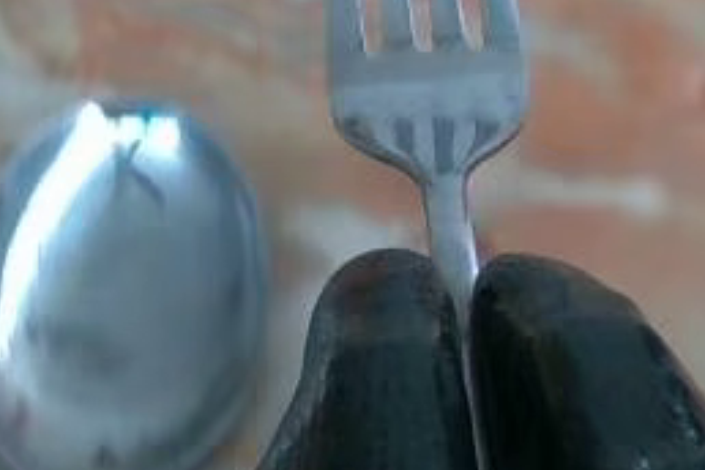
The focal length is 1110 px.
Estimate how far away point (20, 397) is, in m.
0.14
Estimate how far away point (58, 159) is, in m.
0.15
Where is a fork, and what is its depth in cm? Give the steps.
Pixel: (433, 105)
Edge pixels: (329, 71), (524, 46)
Apparent size = √((524 - 329)² + (71 - 46)²) = 197 px
True size ≈ 2.5 cm
Distance from the camera = focal length × true size / apparent size = 1110 × 2.5 / 197 = 14.1 cm
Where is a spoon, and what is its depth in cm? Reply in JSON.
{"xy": [110, 301], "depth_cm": 14.0}
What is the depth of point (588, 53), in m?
0.20
